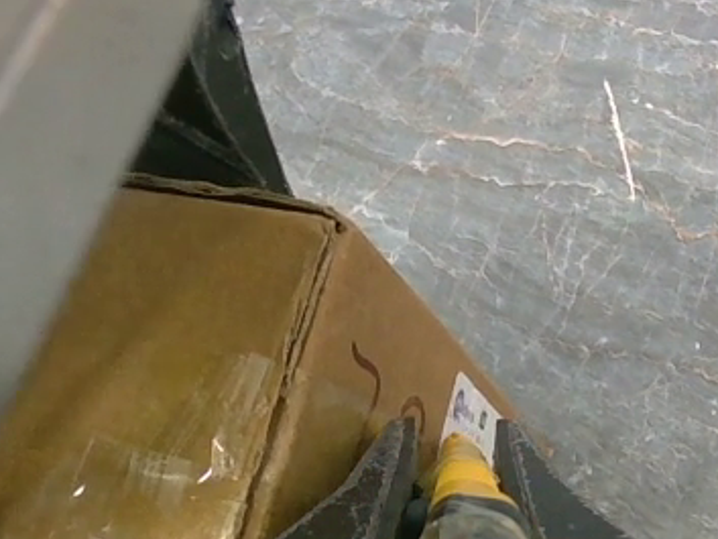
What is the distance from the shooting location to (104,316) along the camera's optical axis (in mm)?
136

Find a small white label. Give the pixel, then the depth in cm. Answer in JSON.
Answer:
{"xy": [476, 401], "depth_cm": 20.2}

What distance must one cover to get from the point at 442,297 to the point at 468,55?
13.5 cm

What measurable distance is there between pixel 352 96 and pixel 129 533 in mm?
344

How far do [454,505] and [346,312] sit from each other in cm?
4.6

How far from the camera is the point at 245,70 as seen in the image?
148 millimetres

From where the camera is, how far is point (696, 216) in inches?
13.50

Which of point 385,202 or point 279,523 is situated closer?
point 279,523

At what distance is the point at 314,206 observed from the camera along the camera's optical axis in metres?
0.130

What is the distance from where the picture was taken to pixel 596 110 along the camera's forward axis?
0.381 meters

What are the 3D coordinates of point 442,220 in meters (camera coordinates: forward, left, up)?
(0.388, -0.041, 0.023)

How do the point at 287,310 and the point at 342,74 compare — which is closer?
the point at 287,310

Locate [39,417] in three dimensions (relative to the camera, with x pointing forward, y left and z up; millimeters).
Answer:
(132, 50, -24)

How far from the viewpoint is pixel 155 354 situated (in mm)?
129

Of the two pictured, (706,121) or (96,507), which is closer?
(96,507)

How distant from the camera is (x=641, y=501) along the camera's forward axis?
0.305 m

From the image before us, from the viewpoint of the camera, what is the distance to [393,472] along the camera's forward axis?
0.369 feet

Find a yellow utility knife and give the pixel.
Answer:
(468,489)

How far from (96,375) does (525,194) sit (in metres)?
0.279
